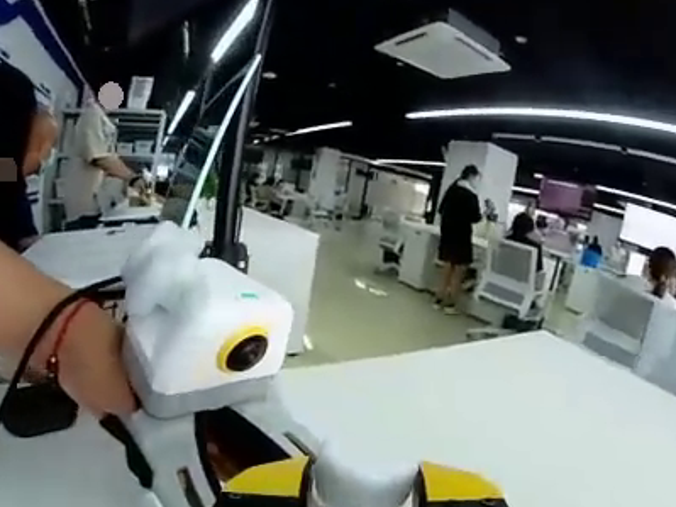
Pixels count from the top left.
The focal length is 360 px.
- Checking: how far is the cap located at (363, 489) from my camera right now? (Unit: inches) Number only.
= 3.4
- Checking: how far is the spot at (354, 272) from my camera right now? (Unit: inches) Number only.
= 174.7
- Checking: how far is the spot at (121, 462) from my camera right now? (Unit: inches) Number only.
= 9.6
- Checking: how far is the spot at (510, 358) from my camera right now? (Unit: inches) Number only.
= 24.8
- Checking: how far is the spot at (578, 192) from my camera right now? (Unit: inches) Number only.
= 114.0
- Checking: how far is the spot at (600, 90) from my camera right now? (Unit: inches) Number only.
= 103.7
